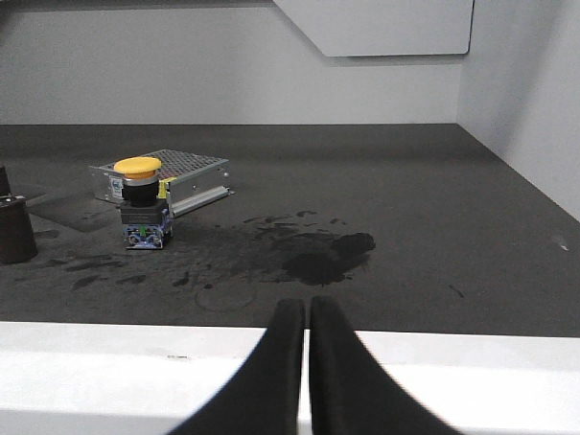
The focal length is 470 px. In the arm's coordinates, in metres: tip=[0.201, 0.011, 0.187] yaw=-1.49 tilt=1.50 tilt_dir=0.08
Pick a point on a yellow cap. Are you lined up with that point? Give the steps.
Yellow cap: at (138, 167)
Where the gripper would land if lowered vertically: below the picture
Offset right in the picture ≈ -0.136 m
Offset up in the picture ≈ 0.281 m
Picture right, in the arm's axes = (cos(yaw), sin(yaw)) = (cos(-1.49), sin(-1.49)) = (0.081, -0.997)
Picture up, in the arm's axes = (-sin(yaw), cos(yaw)) = (0.997, 0.081)
Move = offset right × picture right + offset up × picture up = -0.136 × (0.081, -0.997) + 0.281 × (0.997, 0.081) = (0.269, 0.158) m
Target = tip + move = (0.201, 0.011) + (0.269, 0.158) = (0.470, 0.169) m
Length of the move = √(0.269² + 0.158²) = 0.312 m
Lined up (within 0.02 m)? 0.312 ≥ 0.02, so no
